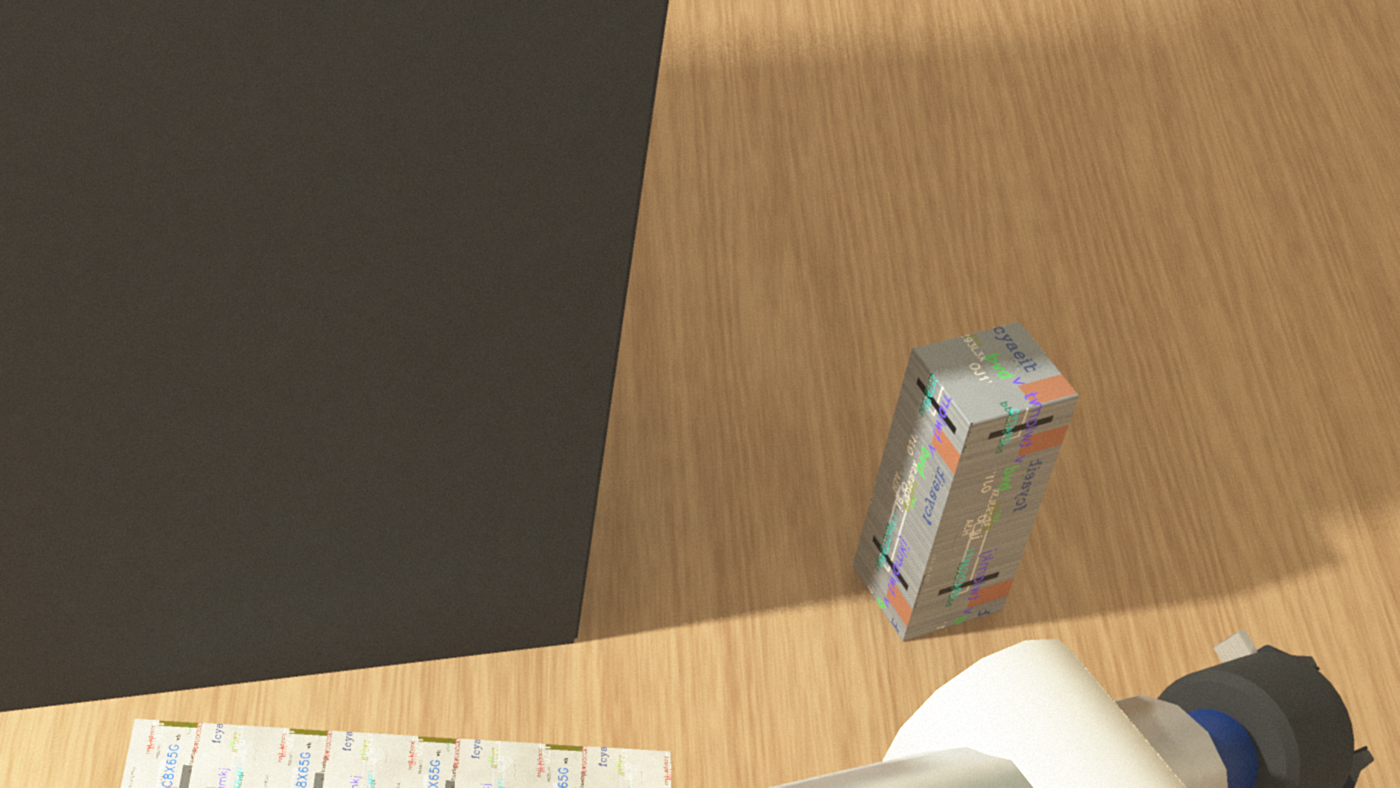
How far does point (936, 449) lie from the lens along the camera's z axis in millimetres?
1214

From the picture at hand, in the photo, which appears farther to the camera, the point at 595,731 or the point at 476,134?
the point at 595,731

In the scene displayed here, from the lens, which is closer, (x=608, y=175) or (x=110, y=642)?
(x=608, y=175)

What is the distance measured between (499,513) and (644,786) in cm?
17.5

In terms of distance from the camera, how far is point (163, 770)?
117.3 centimetres

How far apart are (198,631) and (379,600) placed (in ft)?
0.324

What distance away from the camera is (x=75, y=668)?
1176 millimetres

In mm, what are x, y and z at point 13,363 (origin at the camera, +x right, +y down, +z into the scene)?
(-320, -14, 1011)

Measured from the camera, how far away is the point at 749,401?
143.5cm

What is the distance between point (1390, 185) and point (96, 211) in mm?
1099

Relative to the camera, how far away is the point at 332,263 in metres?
1.017

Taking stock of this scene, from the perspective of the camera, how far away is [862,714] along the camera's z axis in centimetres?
126.2

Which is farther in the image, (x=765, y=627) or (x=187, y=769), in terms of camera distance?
(x=765, y=627)

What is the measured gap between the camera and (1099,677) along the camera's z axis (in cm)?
130.6

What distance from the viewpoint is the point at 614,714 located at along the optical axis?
48.78 inches

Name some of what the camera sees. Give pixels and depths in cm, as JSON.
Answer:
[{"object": "box", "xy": [962, 478], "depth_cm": 120.9}]

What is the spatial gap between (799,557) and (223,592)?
1.197ft

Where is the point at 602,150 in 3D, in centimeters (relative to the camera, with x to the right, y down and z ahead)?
(-4.5, -11.3, 100.9)
